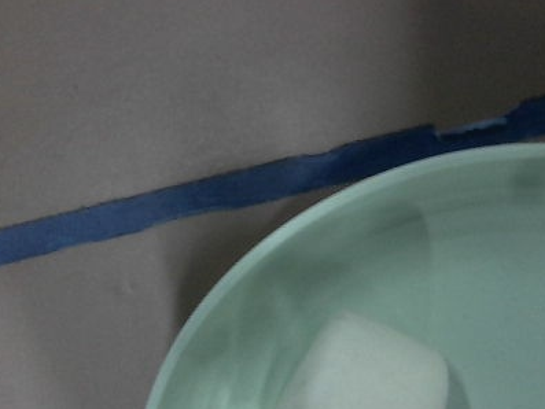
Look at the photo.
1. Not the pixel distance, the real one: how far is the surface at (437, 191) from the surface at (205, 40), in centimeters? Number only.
7.2
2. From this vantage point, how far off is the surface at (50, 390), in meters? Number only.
0.206
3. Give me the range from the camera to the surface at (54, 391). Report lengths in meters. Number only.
0.206
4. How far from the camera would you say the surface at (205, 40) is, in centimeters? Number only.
17.1
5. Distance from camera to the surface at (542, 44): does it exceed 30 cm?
no
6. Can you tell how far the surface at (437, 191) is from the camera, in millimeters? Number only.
167
